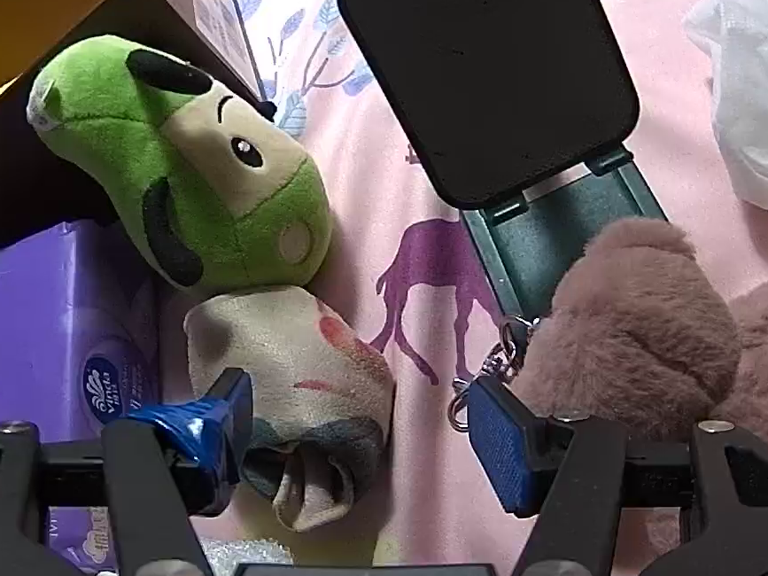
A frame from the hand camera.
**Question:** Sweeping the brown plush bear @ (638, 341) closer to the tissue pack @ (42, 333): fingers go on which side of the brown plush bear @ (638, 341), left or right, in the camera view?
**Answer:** right

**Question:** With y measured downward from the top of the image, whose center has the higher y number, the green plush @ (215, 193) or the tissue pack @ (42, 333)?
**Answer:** the tissue pack

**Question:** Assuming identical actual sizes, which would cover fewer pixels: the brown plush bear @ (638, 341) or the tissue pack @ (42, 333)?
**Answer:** the tissue pack

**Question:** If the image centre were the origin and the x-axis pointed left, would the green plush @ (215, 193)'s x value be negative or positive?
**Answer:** positive

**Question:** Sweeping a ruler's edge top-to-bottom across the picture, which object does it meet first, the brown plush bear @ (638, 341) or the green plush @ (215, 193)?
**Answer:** the green plush

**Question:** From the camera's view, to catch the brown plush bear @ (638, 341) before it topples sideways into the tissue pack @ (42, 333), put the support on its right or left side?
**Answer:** left

